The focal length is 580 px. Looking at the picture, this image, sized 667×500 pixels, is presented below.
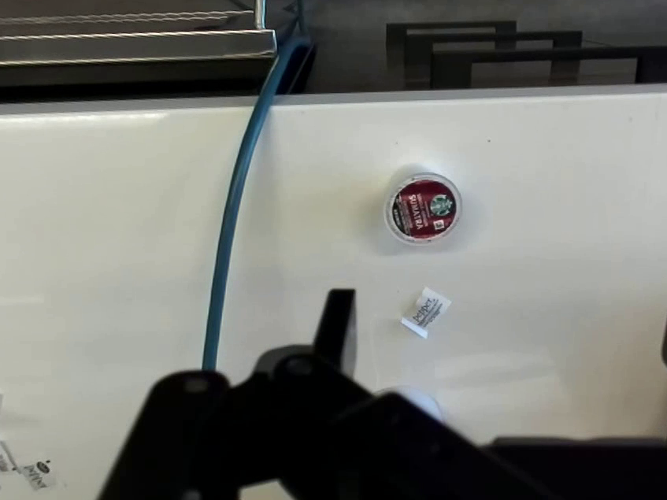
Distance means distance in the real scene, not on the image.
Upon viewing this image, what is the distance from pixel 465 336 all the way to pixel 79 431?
0.317 meters

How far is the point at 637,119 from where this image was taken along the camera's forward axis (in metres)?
0.381

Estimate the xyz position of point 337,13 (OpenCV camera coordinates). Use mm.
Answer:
(11, -502, 1237)

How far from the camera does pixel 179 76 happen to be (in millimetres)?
429

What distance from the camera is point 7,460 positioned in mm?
495

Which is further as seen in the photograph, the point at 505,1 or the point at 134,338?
the point at 505,1

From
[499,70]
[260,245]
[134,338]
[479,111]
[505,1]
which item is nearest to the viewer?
[479,111]

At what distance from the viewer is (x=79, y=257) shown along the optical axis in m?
0.426

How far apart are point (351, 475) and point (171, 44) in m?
0.392

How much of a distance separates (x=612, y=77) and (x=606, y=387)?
0.276 m

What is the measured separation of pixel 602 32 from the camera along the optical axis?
124.0 centimetres

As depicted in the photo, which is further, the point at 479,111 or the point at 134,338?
the point at 134,338

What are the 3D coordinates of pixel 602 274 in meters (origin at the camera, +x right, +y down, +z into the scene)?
(0.209, 0.019, 0.429)

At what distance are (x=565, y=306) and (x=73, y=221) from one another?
1.196 ft

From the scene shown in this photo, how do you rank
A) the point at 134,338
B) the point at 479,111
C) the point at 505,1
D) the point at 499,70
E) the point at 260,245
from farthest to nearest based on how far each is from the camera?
the point at 505,1, the point at 499,70, the point at 134,338, the point at 260,245, the point at 479,111

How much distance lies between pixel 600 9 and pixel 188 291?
1188 mm

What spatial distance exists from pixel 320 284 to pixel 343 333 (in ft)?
0.992

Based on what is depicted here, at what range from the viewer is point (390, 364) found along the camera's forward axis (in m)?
0.463

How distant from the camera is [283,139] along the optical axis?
0.389 m

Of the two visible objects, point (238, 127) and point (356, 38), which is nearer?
point (238, 127)

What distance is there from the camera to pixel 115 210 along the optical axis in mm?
412

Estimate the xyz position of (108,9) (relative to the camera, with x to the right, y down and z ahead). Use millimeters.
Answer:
(-456, -493, 1250)

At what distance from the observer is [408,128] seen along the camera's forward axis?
385 mm
